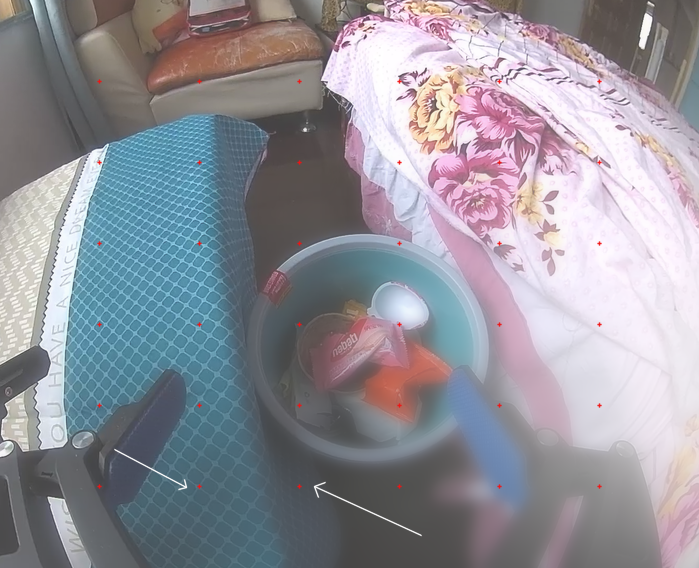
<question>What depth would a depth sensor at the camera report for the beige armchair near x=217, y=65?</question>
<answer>82.4 centimeters</answer>
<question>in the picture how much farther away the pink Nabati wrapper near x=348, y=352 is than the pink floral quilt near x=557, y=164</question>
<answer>8.8 centimeters</answer>
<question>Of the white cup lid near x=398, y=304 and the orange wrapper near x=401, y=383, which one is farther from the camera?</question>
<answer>the white cup lid</answer>
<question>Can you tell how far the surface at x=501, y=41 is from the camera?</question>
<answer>43.5 centimeters</answer>
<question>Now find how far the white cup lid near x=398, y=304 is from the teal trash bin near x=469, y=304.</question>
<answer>10.2 centimeters</answer>
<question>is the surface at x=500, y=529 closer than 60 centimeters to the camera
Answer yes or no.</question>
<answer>yes</answer>
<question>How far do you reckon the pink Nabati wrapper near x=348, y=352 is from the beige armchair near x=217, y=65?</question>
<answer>102.9 centimeters</answer>
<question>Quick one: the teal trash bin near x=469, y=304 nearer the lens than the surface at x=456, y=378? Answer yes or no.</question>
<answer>no</answer>
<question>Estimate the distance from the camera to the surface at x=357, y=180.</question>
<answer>111.7 centimeters</answer>
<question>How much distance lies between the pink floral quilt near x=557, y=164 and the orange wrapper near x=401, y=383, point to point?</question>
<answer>27.4 centimeters</answer>
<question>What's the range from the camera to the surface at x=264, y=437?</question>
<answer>20.5 centimeters</answer>
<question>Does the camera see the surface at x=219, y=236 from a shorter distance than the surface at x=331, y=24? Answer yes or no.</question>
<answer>yes</answer>
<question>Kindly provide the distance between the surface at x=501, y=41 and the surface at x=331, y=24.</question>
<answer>116.7 centimeters</answer>
